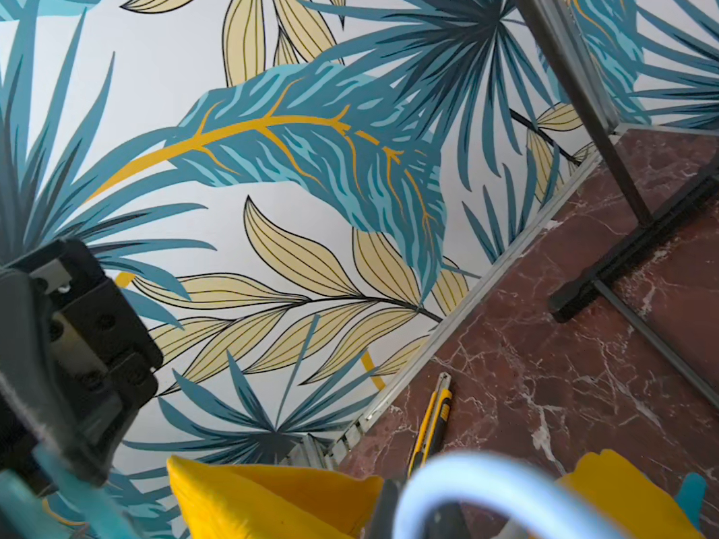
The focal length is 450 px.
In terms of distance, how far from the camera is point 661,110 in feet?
2.125

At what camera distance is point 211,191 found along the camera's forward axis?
0.615 metres

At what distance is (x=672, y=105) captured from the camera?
624 mm

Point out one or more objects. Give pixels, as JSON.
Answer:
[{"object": "pale blue hanger", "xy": [476, 464]}]

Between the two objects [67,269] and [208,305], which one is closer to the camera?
[67,269]

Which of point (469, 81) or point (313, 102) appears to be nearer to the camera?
point (313, 102)

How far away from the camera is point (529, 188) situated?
0.775m

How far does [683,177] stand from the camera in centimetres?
56.2

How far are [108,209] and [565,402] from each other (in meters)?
0.583

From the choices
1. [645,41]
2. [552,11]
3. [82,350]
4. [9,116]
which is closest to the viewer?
[82,350]

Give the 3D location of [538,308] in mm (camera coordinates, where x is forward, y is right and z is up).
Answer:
(610, 252, -50)

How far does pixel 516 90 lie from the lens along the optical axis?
704mm

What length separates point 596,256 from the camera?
1.939 ft

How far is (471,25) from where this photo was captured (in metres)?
0.646

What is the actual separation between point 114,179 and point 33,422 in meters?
0.514

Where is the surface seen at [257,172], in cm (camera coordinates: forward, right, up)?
(62.5, -13.3, 12.3)

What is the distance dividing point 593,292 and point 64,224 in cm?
64.7

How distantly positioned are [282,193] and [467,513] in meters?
0.436
